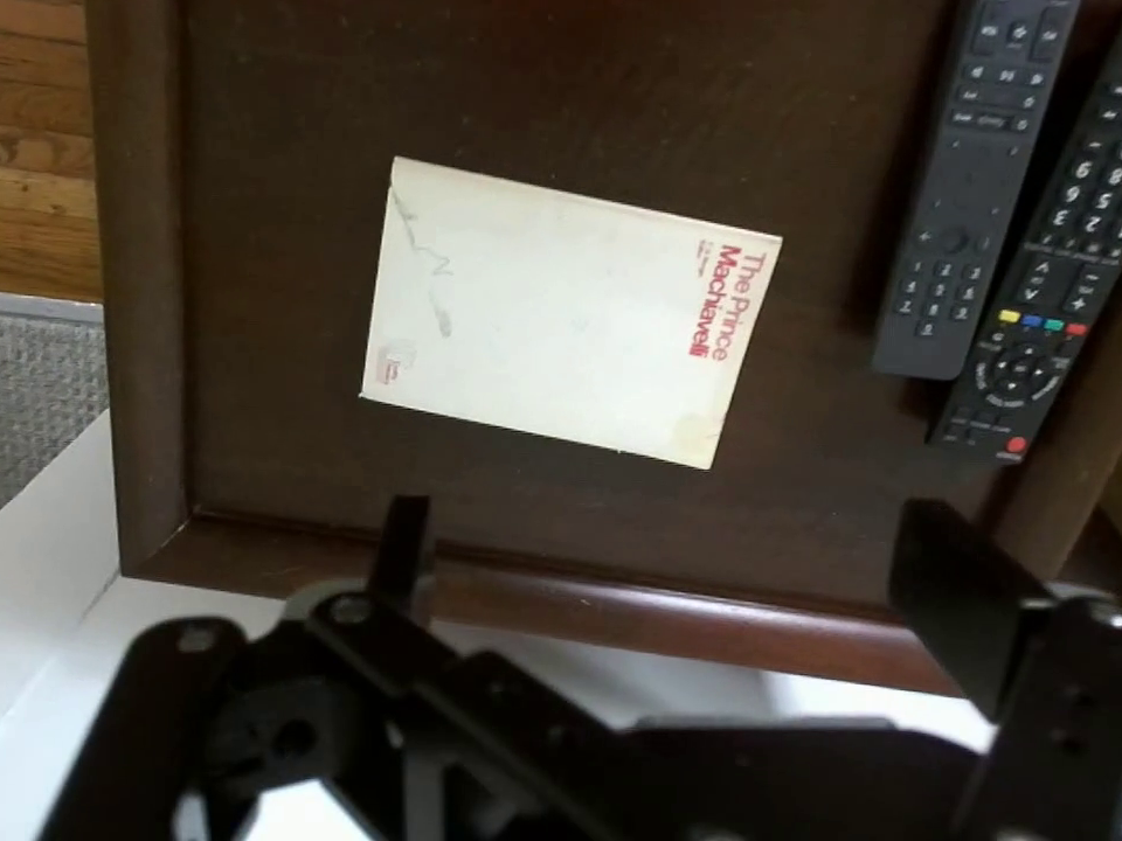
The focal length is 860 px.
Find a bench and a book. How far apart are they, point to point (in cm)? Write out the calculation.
Bench: at (270, 293), depth ≈ 43.6 cm
Book: at (570, 313), depth ≈ 43.2 cm
Difference in the image plane ≈ 15.3 cm
Depth difference = 43.6 - 43.2 = 0.4 cm
Distance = √(difference in the image plane² + depth difference²) = √(15.3² + 0.4²) = 15.3 cm
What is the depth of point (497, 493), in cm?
48.3
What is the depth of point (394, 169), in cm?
40.5
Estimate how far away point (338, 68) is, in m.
0.39
